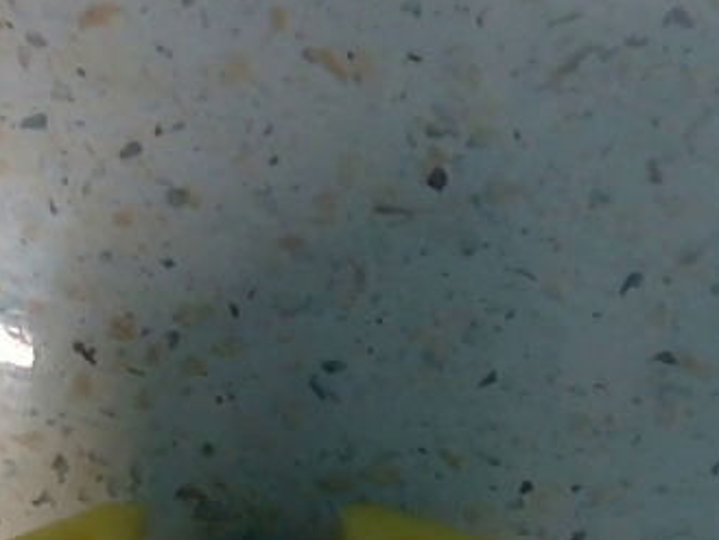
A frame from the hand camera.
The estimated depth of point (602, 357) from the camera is 3.6 inches.
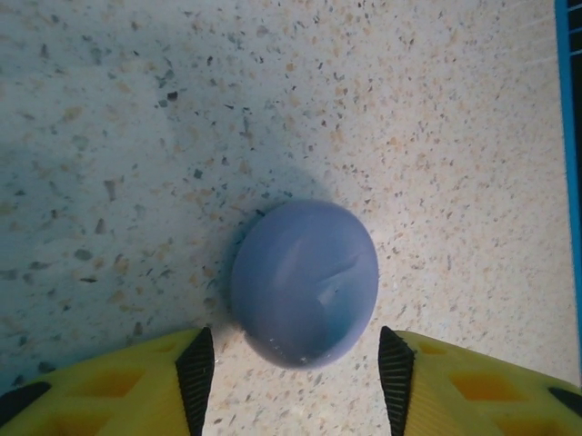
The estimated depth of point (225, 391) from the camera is 4.0 inches.
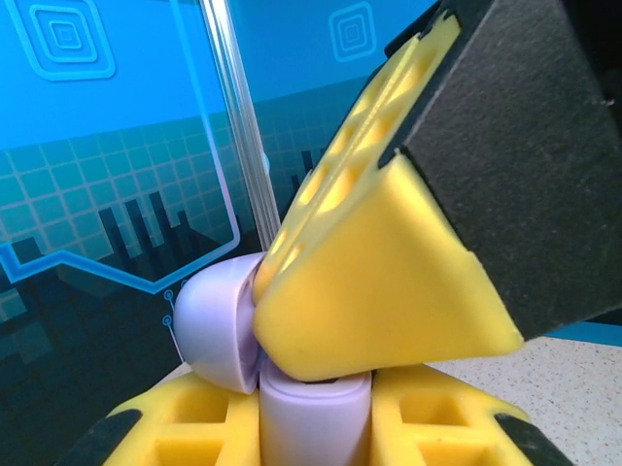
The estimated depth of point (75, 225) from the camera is 20.6 inches.
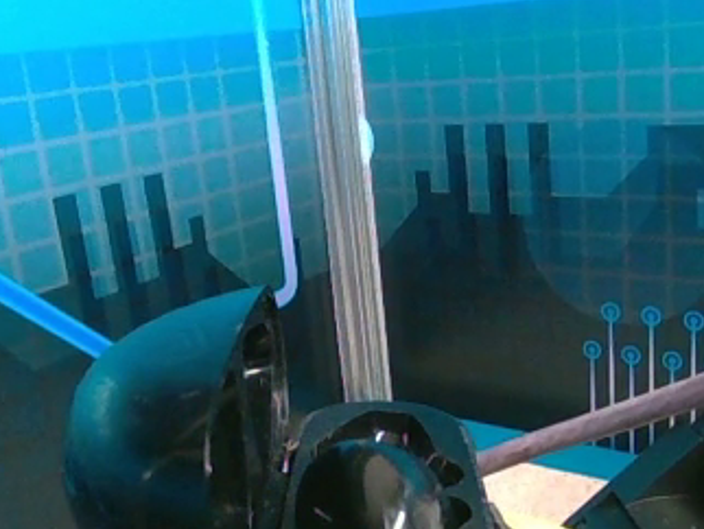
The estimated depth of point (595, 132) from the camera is 28.5 inches.
